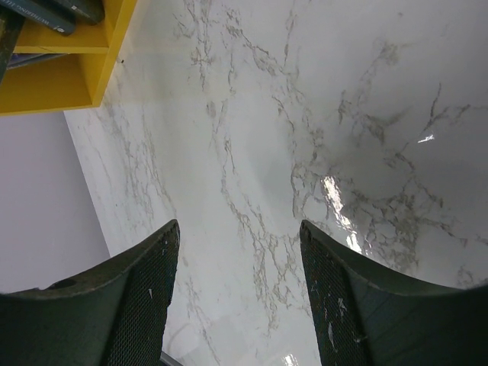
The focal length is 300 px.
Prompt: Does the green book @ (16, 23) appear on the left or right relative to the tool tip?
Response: left

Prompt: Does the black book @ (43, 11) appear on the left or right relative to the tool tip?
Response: left

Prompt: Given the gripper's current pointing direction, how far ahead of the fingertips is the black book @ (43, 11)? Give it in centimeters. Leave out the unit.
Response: 22.4

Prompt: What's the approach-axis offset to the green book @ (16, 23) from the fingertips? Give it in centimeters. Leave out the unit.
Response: 21.5

